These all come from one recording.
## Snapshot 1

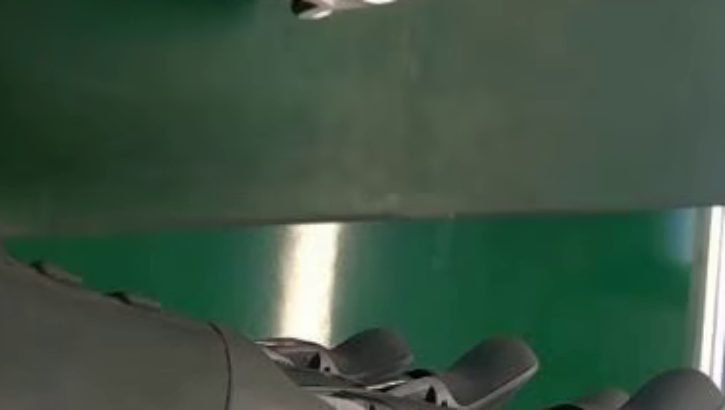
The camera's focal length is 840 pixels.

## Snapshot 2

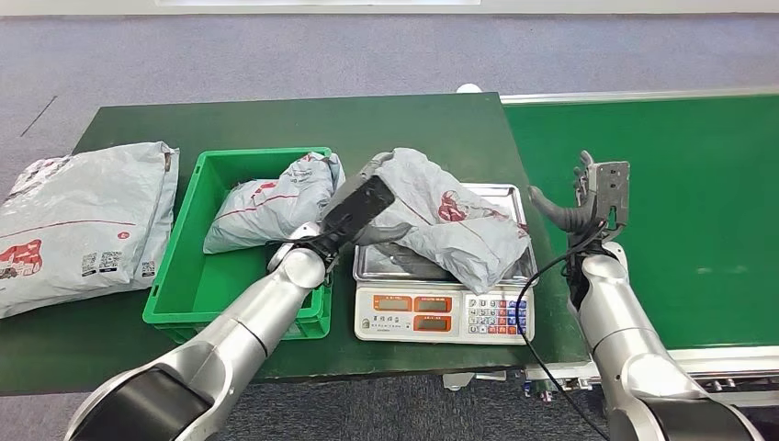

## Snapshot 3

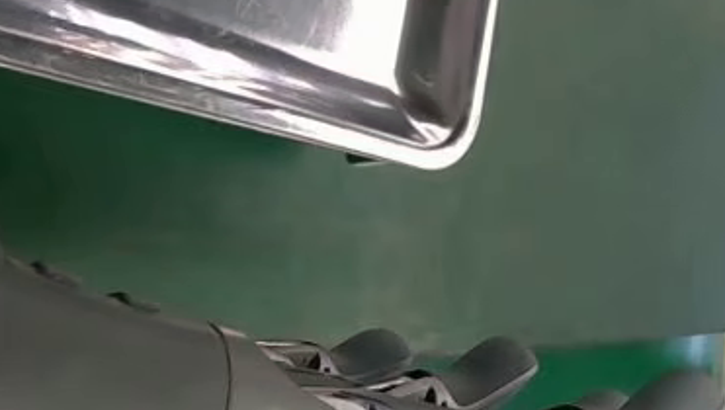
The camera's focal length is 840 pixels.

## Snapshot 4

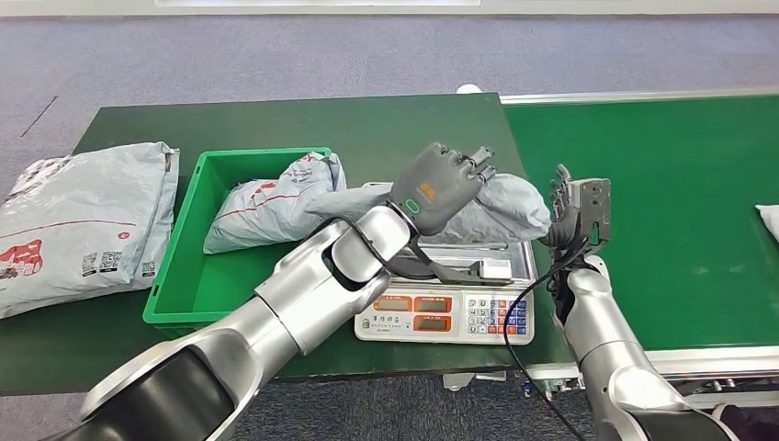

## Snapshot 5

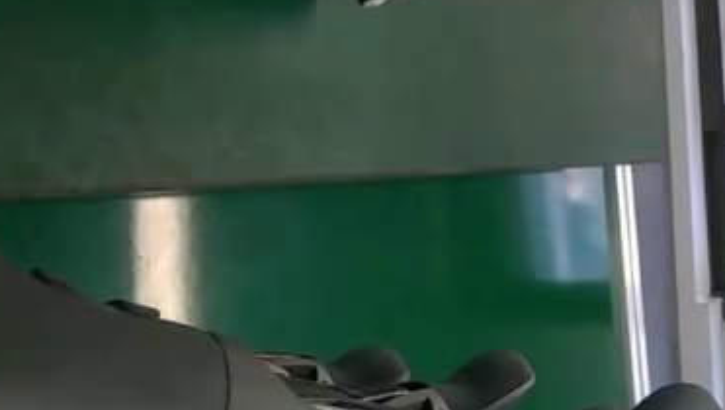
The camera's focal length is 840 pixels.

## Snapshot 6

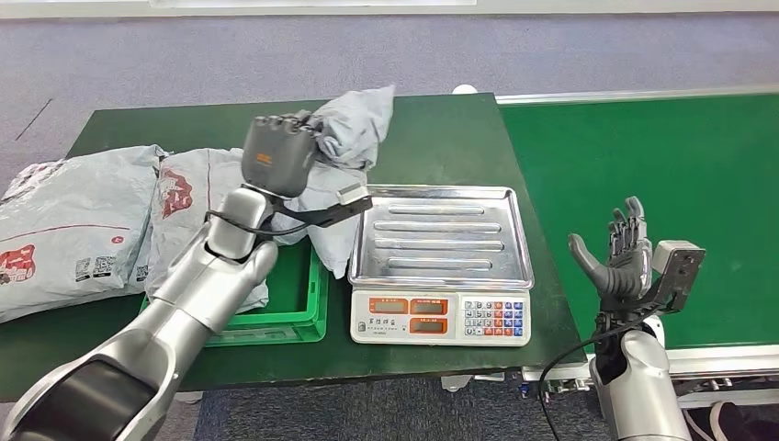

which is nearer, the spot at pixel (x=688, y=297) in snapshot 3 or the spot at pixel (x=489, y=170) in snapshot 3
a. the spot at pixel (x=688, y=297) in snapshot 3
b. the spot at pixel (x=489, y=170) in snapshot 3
b

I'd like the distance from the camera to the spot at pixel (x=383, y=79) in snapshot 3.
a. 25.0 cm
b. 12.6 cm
a

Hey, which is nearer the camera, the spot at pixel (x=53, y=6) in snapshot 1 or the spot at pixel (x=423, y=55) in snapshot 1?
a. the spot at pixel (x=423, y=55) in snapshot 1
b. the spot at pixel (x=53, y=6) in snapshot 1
b

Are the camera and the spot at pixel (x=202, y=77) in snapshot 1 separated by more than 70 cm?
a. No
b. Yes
a

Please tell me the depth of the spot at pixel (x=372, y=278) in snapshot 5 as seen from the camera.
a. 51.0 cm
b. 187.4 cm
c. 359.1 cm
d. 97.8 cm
a

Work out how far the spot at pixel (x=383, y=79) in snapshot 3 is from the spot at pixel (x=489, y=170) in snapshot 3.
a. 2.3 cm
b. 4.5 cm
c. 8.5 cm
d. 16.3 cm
d

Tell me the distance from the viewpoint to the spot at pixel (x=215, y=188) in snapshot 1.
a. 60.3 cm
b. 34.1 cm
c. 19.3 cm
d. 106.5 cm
b

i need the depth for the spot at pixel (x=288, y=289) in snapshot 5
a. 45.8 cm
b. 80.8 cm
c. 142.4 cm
a

